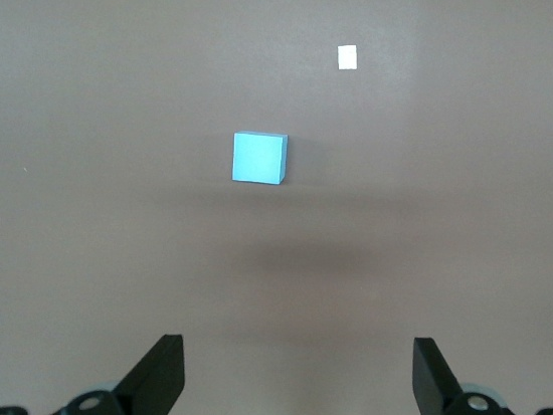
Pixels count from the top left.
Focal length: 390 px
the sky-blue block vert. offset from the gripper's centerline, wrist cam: 0.083 m up
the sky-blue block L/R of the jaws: left
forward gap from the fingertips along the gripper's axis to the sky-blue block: 0.326 m
